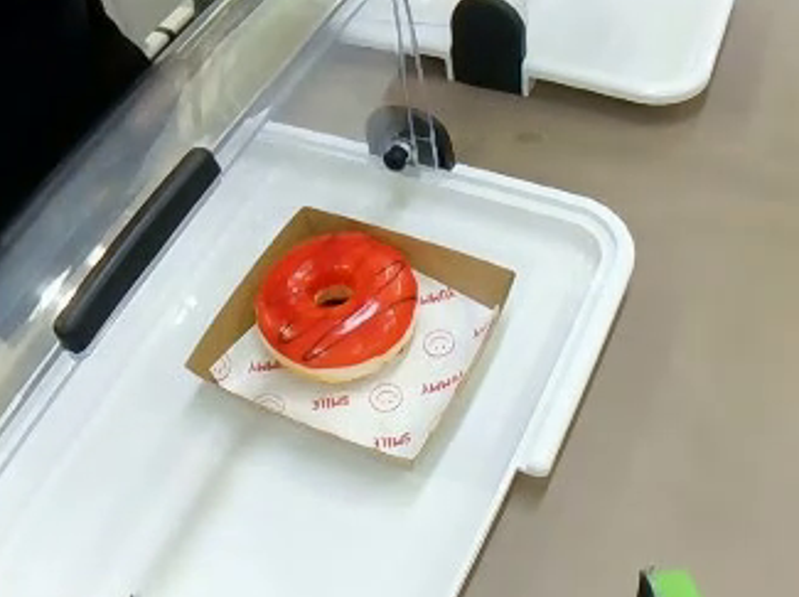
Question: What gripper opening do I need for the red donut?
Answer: 90 mm.

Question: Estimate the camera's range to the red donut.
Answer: 495 mm.

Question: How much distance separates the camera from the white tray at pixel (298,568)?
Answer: 438 mm.

